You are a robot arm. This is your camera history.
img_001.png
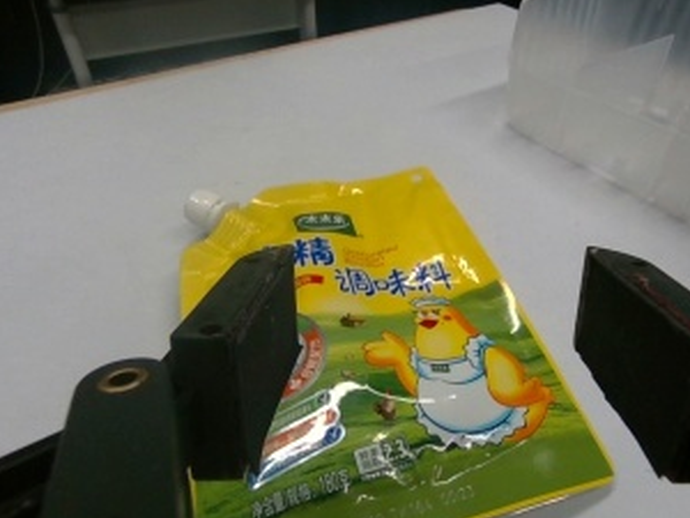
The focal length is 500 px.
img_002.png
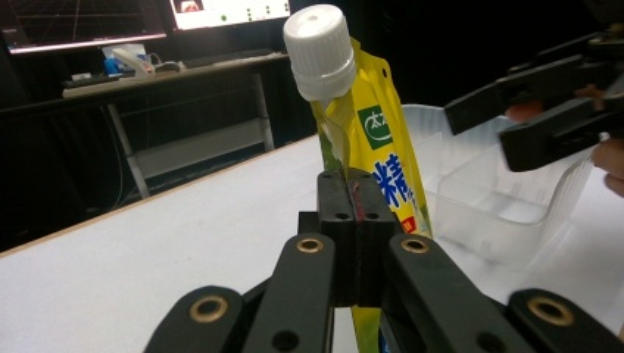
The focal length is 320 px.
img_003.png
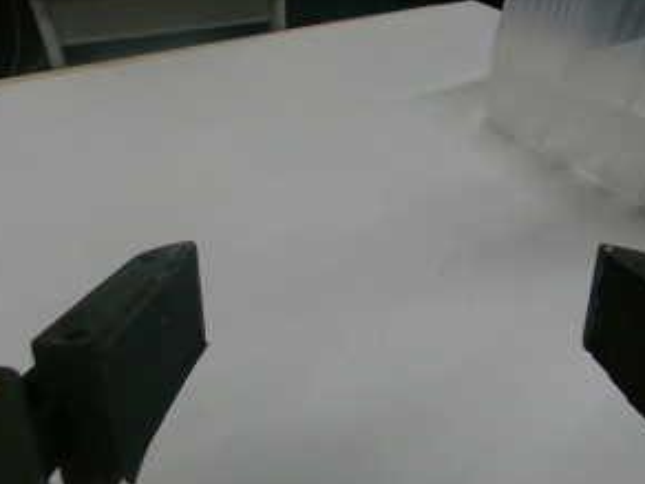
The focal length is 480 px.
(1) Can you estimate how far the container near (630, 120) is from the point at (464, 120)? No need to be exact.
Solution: 122 millimeters
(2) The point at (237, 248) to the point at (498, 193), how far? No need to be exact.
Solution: 163 millimeters
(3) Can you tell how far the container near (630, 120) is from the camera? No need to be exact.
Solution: 264 millimeters
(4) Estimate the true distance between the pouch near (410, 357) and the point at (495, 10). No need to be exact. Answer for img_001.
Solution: 552 millimeters
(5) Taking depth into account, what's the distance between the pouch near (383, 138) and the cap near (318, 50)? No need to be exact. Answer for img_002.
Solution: 53 millimeters
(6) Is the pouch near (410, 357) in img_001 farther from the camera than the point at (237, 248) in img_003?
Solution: no
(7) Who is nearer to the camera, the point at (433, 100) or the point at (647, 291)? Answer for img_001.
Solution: the point at (647, 291)
